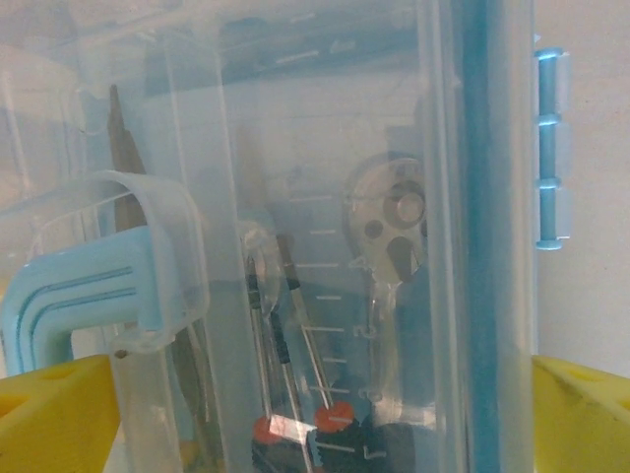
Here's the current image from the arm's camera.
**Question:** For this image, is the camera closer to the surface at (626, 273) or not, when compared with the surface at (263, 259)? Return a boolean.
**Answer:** true

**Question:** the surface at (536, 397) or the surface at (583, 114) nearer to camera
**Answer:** the surface at (536, 397)

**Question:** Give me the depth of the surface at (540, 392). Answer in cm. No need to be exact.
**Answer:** about 8 cm

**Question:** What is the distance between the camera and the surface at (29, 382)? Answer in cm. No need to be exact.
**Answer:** about 7 cm

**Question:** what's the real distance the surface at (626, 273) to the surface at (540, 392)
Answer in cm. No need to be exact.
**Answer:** about 10 cm

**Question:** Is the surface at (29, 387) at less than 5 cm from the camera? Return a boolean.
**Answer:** false

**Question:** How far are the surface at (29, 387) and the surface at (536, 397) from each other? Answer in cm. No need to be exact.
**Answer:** about 10 cm

